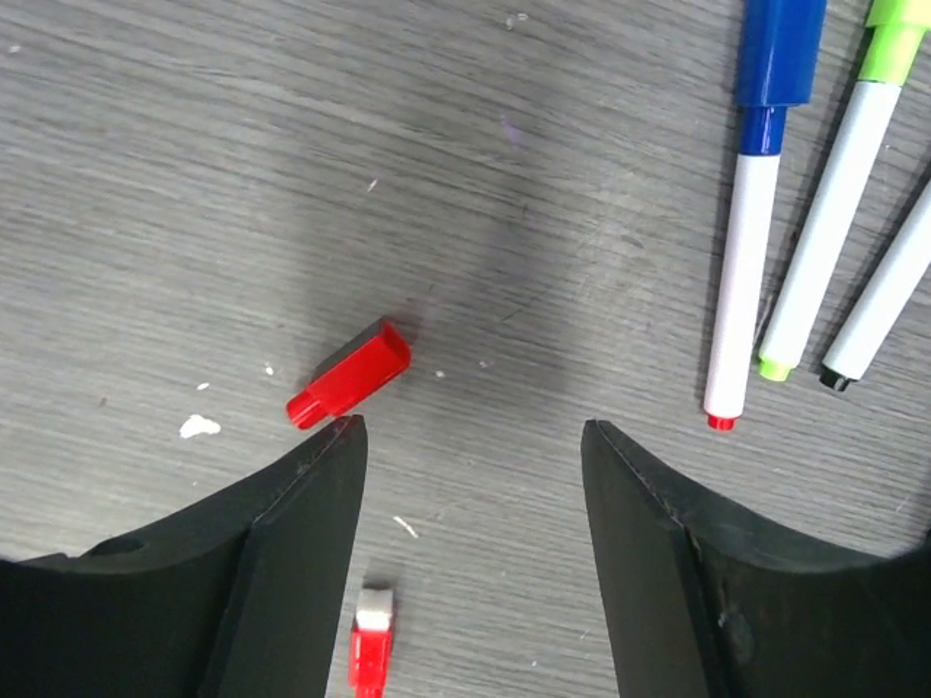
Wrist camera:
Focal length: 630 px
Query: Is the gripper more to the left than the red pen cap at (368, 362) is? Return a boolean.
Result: False
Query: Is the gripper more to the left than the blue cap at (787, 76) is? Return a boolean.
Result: True
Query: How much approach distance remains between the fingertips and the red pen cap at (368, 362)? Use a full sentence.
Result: Depth-wise, along the approach, the red pen cap at (368, 362) lies in front of the fingers by 1.6 centimetres.
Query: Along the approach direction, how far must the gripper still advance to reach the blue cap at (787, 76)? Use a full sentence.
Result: The approach-axis offset between the TCP and the blue cap at (787, 76) is 4.6 centimetres.
